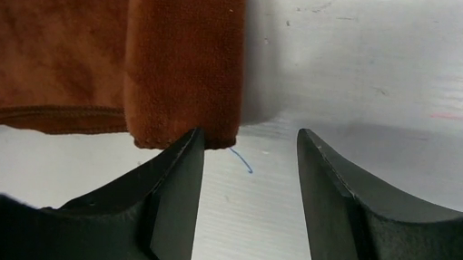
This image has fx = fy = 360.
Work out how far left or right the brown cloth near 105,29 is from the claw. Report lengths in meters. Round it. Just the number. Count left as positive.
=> +0.08
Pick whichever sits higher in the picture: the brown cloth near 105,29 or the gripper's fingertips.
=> the brown cloth near 105,29
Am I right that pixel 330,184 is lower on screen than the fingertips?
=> yes
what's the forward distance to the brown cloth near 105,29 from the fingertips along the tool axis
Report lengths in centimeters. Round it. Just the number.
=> 7
